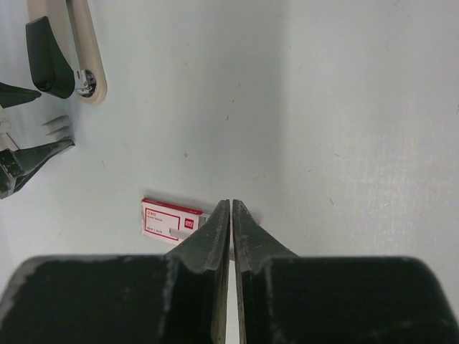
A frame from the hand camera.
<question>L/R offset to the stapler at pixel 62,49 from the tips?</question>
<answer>Left 15.4 centimetres</answer>
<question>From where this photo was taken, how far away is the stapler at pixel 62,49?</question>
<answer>25.2 centimetres</answer>
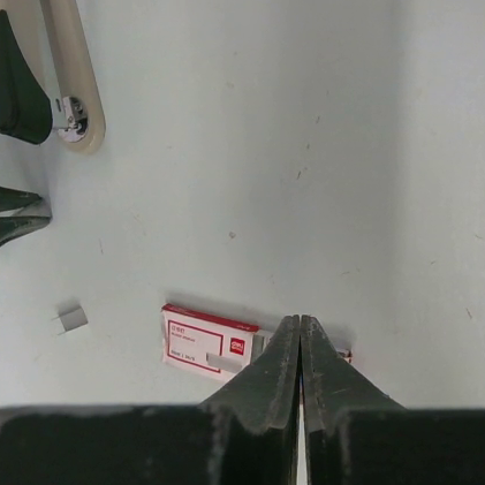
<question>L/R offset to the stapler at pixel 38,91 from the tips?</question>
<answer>Left 14.8 centimetres</answer>
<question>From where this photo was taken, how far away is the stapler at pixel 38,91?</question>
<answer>25.1 centimetres</answer>
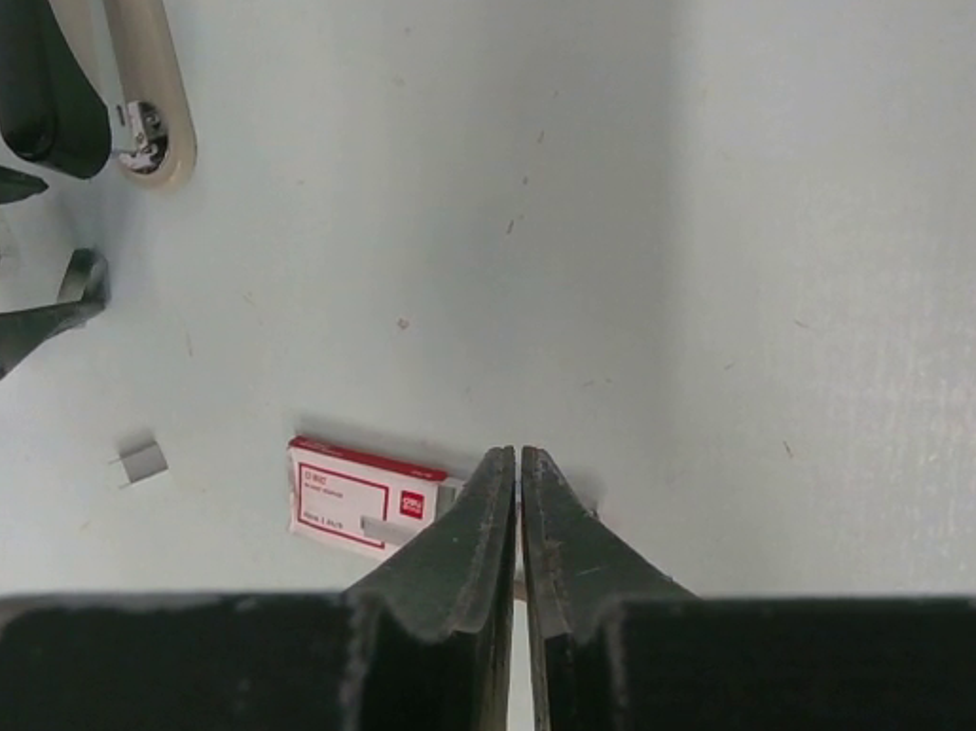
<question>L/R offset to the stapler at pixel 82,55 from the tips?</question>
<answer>Left 15.2 centimetres</answer>
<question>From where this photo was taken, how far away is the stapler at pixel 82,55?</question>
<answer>25.5 centimetres</answer>
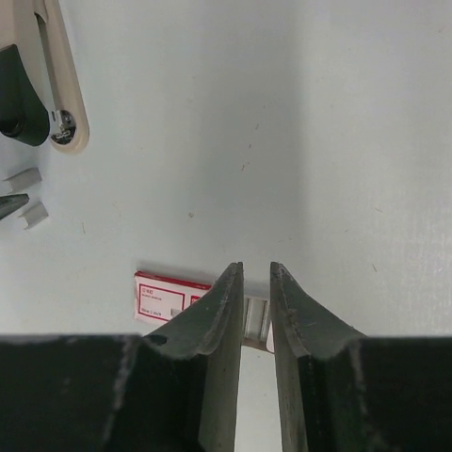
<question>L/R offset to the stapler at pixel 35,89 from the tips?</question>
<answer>Left 16.0 centimetres</answer>
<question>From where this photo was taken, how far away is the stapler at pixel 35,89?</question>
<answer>26.3 centimetres</answer>
